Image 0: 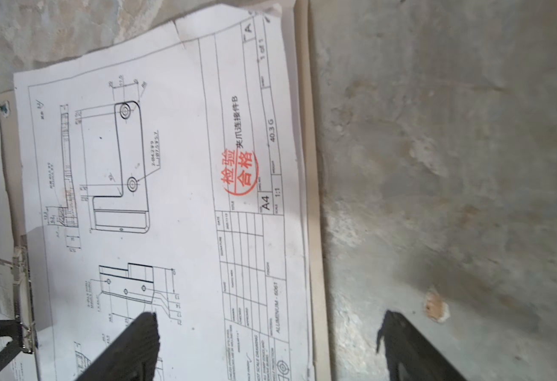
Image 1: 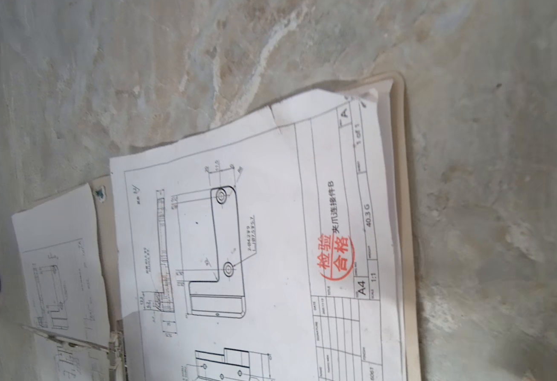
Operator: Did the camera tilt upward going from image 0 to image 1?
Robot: yes
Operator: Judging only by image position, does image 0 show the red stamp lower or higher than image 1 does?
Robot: higher
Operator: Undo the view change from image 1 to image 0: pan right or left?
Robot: left
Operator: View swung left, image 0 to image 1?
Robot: yes
